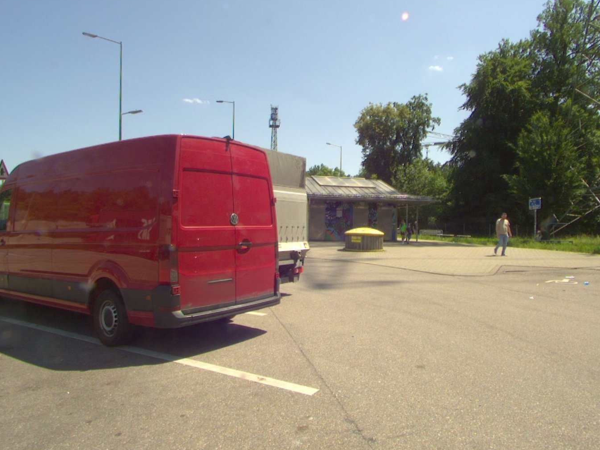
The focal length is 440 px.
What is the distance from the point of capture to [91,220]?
5842 millimetres

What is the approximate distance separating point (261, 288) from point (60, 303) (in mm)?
2872

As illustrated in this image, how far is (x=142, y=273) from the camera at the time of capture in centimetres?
510

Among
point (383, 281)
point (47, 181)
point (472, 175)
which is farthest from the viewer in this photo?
point (472, 175)

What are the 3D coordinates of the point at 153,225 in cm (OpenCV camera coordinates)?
(-167, 0, 504)

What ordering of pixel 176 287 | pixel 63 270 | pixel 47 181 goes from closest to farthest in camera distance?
1. pixel 176 287
2. pixel 63 270
3. pixel 47 181

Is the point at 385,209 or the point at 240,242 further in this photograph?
the point at 385,209

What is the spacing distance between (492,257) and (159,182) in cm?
1703

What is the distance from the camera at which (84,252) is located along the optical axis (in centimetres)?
584

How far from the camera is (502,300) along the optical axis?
863cm

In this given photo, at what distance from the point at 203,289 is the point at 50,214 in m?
3.04

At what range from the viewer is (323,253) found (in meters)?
20.3

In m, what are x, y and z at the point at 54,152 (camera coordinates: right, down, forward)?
(-3.65, -1.03, 6.59)

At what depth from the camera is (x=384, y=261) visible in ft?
55.6

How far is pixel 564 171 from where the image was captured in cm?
3022

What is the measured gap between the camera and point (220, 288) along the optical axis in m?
5.37

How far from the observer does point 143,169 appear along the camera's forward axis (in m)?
5.28

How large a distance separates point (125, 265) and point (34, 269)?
8.06 feet

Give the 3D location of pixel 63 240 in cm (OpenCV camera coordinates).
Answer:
(-329, 21, 618)

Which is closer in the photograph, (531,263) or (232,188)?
(232,188)

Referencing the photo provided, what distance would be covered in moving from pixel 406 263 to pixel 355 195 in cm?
1252

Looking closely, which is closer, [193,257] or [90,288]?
[193,257]

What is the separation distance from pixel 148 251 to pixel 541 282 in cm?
1015
